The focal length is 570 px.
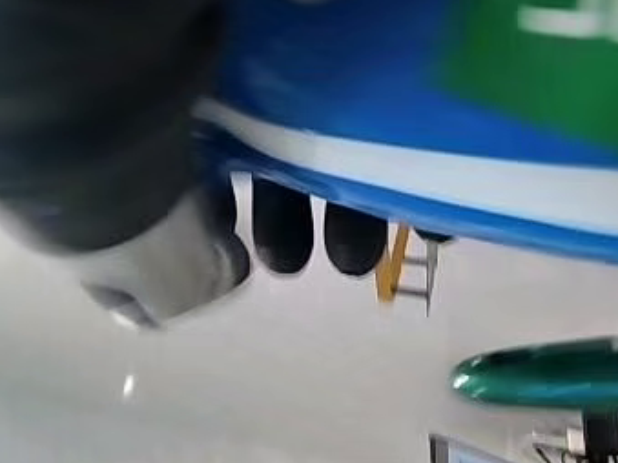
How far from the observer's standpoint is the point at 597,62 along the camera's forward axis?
0.274ft

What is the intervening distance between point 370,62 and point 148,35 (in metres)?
0.035

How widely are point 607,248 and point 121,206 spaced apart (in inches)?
3.15

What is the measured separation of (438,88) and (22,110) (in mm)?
56

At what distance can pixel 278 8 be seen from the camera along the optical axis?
0.287 ft

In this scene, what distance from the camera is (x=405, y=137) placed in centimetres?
8.7

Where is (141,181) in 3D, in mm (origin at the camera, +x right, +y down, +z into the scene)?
(-24, -7, 83)

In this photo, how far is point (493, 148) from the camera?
8.8cm

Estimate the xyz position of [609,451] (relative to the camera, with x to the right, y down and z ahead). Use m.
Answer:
(0.419, 0.305, 0.810)

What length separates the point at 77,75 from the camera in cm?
6.4

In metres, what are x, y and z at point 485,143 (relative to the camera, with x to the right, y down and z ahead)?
(0.027, -0.014, 0.087)

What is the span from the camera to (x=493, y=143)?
8.7 cm

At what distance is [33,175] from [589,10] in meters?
0.079

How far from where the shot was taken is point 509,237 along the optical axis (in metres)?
0.103

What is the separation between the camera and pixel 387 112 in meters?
0.087

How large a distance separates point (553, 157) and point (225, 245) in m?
0.060

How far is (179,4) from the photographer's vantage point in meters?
0.068
